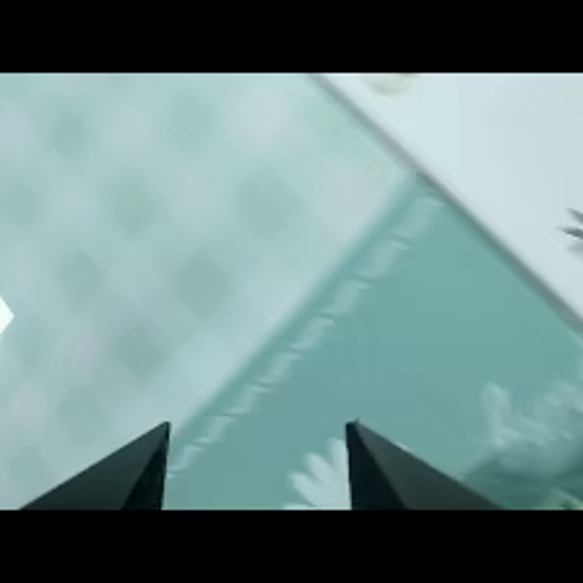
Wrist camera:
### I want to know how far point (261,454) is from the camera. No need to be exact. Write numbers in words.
forty centimetres

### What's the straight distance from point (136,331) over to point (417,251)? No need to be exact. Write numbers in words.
twenty-one centimetres

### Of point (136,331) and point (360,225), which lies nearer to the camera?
point (360,225)

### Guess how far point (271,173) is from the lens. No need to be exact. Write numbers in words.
forty-one centimetres

